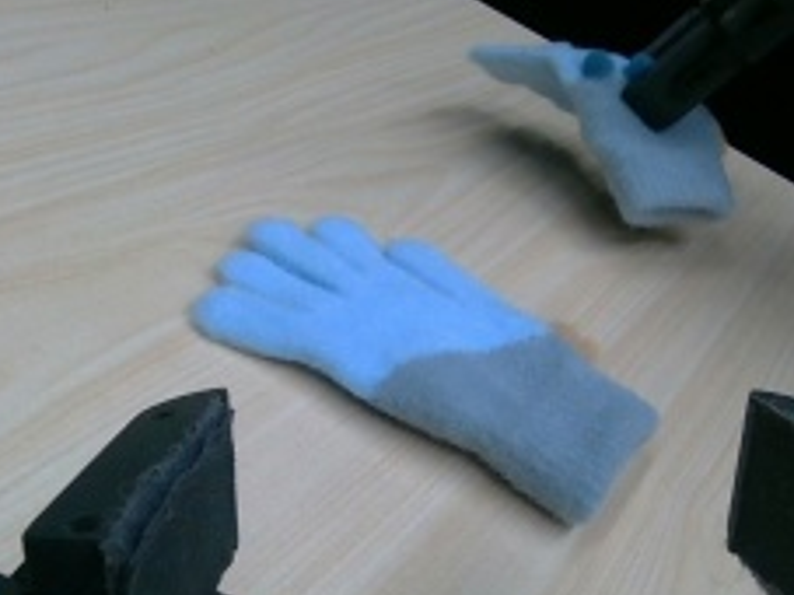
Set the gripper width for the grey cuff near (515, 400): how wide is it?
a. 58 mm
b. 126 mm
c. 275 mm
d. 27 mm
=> a
